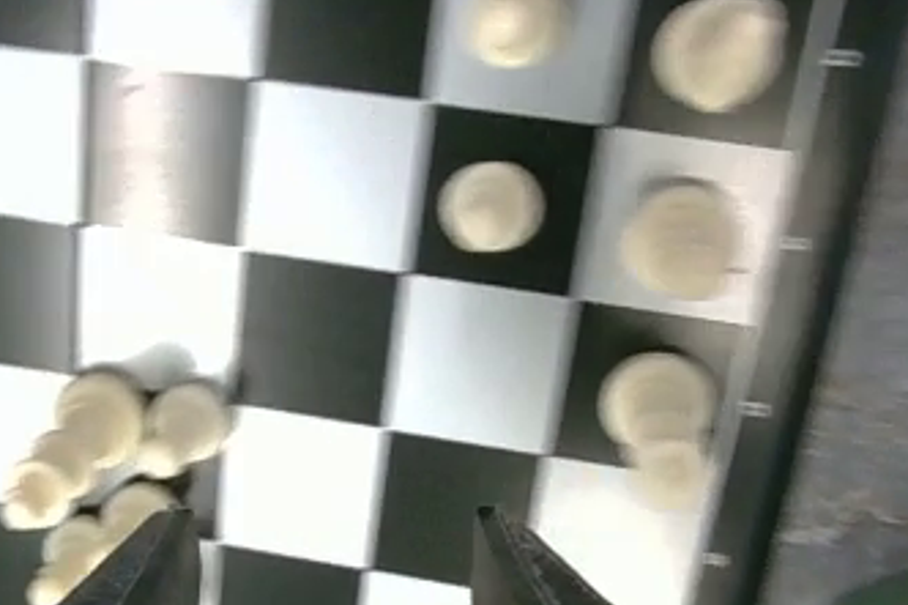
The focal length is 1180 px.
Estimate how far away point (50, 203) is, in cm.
22.8
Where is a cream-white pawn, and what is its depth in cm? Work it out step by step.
Position in the image: (187, 414)
Endpoints: (139, 448), (225, 405)
Span in the image = √((225 - 139)² + (448 - 405)²) = 96 px
True span ≈ 1.8 cm
Depth = focal length × true span / span in the image = 1180 × 1.8 / 96 = 22.1 cm
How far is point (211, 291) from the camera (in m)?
0.228
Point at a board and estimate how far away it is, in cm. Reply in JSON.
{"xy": [75, 17], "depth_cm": 21.5}
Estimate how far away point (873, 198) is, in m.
0.218
